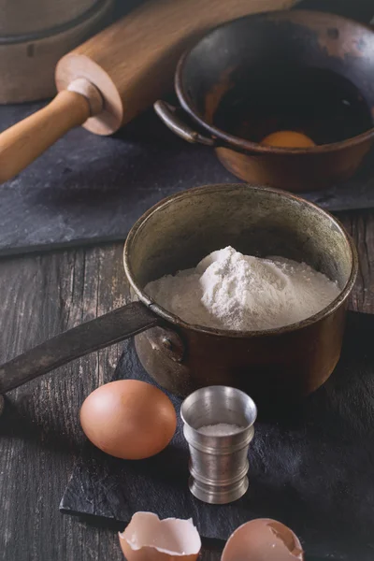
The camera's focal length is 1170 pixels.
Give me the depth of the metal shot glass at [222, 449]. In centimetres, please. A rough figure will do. It's roughly 66 cm from the lens.
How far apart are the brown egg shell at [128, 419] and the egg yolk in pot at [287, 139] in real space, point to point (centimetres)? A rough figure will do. 35 cm
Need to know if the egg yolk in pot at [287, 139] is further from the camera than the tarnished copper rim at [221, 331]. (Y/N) Y.
